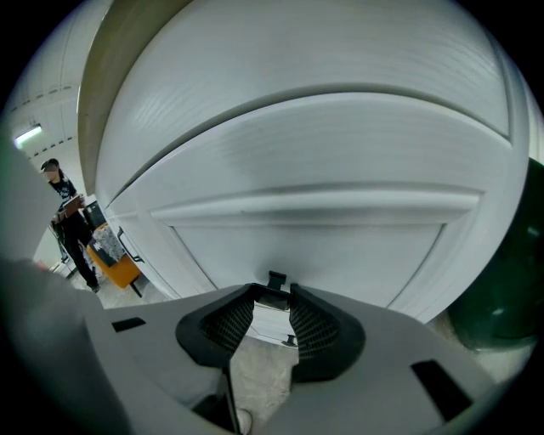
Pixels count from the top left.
> What's the z-distance of the spot at pixel (333, 308) from the camera, in inches? Just the number.
2.5
> What's the range from the camera to the spot at pixel (160, 273), in inches? Just the number.
10.1
> Give me the depth of the spot at pixel (303, 311). Answer in inches. Just the number.
3.3
> depth from camera for the spot at pixel (205, 305)
Answer in inches. Just the number.
2.5
